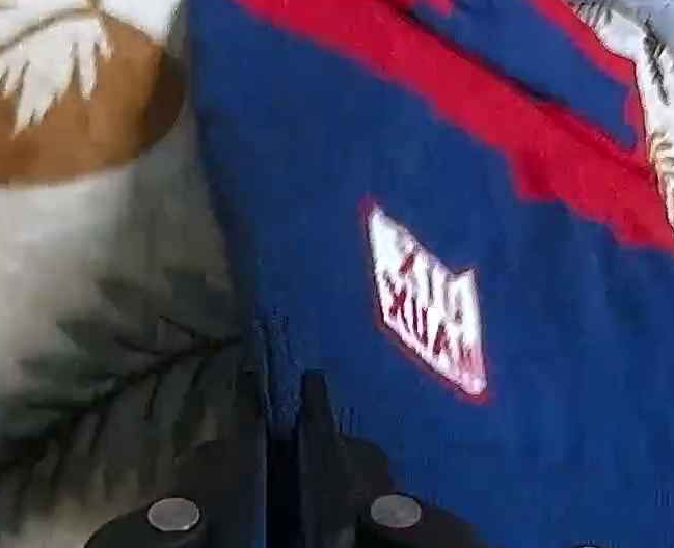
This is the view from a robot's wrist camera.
How far is the spot at <584, 404> to the spot at <158, 18>?
1. 4.9 in
2. 9.6 in
3. 1.2 in
4. 2.5 in
2.
The spot at <584, 404> or the spot at <178, 339>: which one is nearer the camera?
1. the spot at <584, 404>
2. the spot at <178, 339>
2.
the depth at the spot at <544, 329>?
1. 10.6 in
2. 18.9 in
1.
How far away from the viewer does the spot at <21, 188> sit?
1. 3.2 in
2. 6.9 in
3. 1.5 in
4. 0.7 in
2.
How far is the spot at <111, 44> from where the picture was taken?
1. 18.7 in
2. 8.7 in
3. 4.0 in
2.
Roughly how far is the spot at <544, 329> from the spot at <21, 188> in the actual scene?
1. 15.8 in
2. 4.6 in
3. 2.4 in
4. 8.5 in
4.
